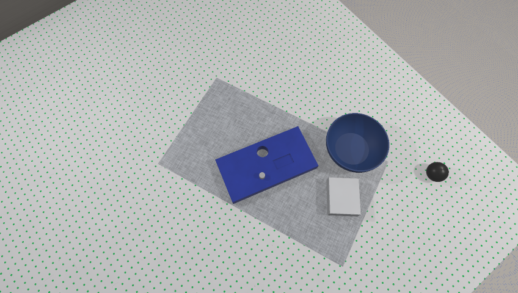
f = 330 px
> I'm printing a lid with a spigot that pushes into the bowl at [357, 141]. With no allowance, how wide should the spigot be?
12.6 cm
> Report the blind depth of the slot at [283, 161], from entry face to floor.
0.4 cm
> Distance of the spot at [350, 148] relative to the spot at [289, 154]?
13.9 cm
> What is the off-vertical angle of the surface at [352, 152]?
90°
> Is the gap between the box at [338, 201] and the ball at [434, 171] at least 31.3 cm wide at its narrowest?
no
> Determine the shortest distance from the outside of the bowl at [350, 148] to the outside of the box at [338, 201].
1.3 cm
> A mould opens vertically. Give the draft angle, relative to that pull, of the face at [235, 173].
90°
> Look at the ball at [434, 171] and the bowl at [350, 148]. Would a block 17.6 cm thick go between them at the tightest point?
no
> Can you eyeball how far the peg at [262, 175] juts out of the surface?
1.2 cm
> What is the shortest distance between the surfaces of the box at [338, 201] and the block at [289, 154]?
3.3 cm
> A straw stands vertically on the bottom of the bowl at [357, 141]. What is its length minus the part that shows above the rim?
4.6 cm
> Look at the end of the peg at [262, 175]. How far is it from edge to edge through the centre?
1.2 cm
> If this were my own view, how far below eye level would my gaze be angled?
70°
